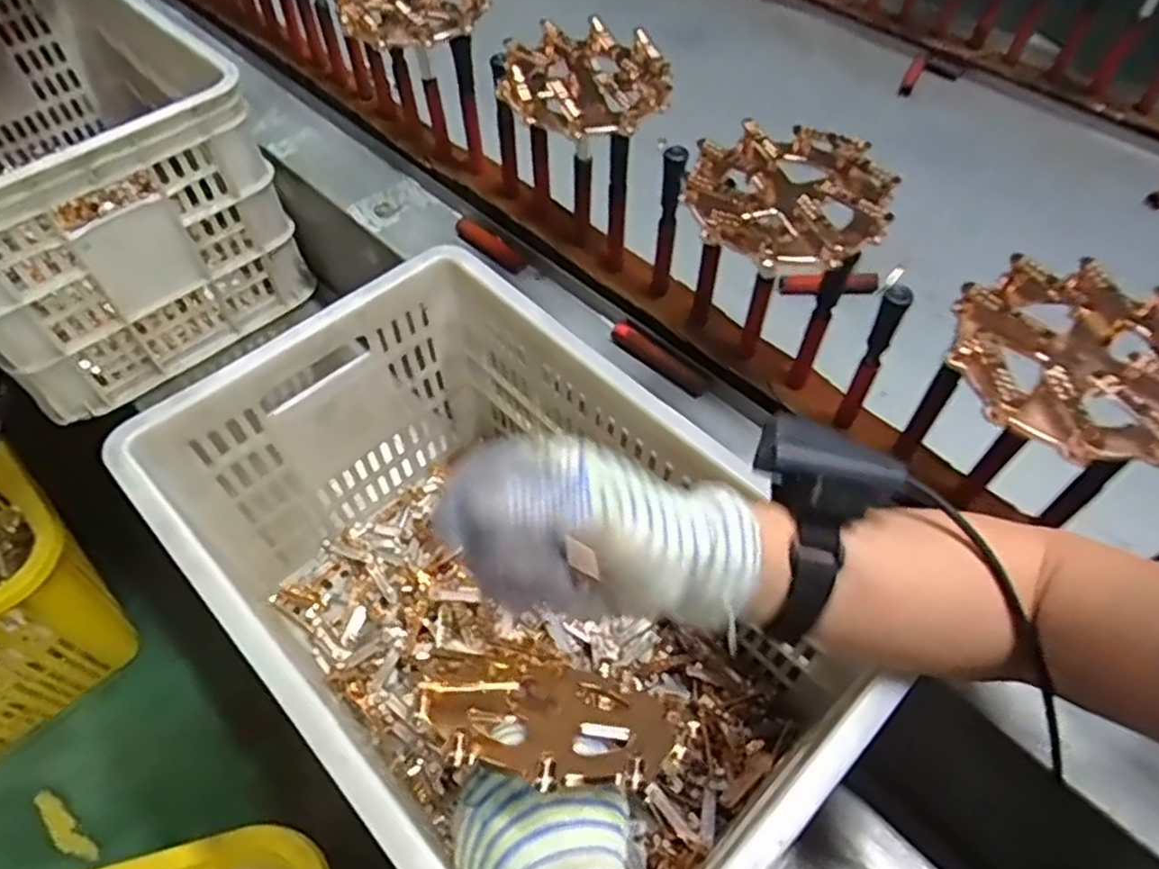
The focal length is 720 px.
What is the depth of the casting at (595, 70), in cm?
55.6
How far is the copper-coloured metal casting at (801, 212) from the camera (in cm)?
48.0
